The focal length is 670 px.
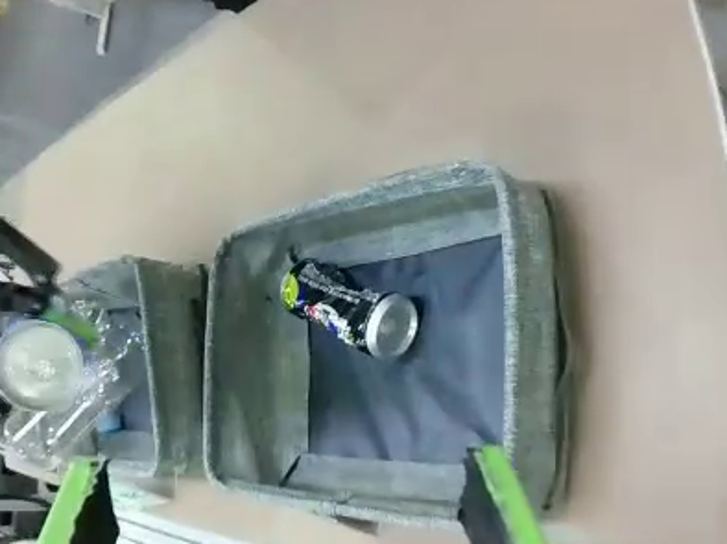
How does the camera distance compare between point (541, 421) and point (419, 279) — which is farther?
point (419, 279)

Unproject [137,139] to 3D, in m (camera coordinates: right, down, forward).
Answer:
(-0.313, -0.188, 0.884)

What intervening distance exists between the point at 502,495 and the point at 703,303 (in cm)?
31.2

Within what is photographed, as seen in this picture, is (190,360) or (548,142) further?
(190,360)

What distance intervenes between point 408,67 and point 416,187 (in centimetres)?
17.3

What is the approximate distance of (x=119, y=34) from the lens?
2.996 metres

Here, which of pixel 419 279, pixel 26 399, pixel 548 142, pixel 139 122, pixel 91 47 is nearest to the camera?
pixel 26 399

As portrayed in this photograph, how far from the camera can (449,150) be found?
523 mm

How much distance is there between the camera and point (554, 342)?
40.6 centimetres

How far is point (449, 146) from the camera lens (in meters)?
0.524

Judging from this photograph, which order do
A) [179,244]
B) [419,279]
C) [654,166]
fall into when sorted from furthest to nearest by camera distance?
[179,244] > [419,279] > [654,166]

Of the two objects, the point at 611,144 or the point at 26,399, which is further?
the point at 611,144

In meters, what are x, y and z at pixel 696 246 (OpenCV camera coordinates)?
(0.208, -0.016, 0.381)

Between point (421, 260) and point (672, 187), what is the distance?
0.203 m

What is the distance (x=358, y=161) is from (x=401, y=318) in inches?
6.35

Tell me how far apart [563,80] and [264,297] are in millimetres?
322

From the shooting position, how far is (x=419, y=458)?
19.38 inches

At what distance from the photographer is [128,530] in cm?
100.5

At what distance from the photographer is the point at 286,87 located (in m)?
0.673

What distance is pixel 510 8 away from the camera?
499 millimetres

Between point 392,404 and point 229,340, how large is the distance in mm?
155

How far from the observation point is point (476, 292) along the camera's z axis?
48.1 centimetres

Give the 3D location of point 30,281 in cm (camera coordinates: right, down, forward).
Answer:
(-21.0, 0.6, 38.6)
